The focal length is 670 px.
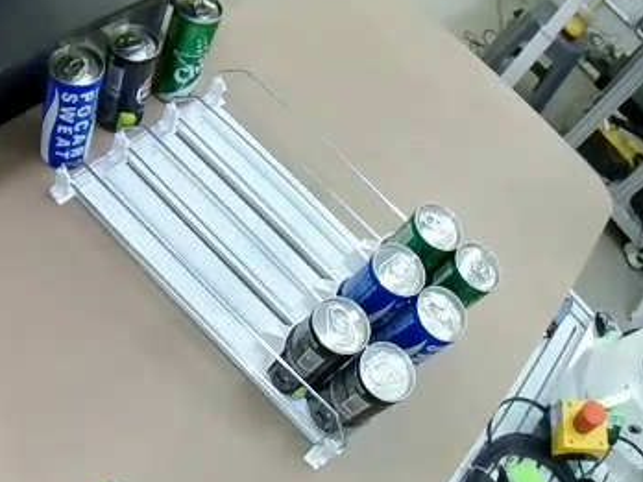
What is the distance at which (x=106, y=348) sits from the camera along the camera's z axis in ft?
1.908

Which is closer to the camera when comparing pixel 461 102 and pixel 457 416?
pixel 457 416

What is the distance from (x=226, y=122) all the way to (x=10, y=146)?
248 mm

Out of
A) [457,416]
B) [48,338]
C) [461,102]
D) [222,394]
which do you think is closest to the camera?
[48,338]

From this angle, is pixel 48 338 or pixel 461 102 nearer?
pixel 48 338

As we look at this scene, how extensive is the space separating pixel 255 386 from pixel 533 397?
0.512 m

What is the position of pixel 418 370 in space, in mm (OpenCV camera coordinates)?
(106, 138, 710)

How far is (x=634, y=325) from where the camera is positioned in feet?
7.483

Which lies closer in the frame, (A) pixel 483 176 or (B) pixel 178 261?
(B) pixel 178 261

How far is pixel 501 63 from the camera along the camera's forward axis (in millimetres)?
2661

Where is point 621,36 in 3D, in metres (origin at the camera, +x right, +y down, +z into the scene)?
(1.667, -1.153, 3.350)

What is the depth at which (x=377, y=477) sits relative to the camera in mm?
628

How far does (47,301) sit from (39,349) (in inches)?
1.89

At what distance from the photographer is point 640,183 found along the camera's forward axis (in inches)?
89.57

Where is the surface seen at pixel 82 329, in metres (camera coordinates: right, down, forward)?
(-0.218, 0.079, 0.580)

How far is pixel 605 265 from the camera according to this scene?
7.890ft

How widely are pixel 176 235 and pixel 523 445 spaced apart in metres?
0.573

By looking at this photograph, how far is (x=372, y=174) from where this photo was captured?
825 mm

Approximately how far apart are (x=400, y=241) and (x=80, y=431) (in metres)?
0.341

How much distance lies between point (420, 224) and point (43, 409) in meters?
0.376

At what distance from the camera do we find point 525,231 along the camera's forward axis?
89.6 cm

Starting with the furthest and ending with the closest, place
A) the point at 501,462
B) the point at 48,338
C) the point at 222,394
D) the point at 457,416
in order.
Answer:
the point at 501,462 > the point at 457,416 > the point at 222,394 > the point at 48,338

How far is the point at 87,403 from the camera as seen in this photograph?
0.550 m
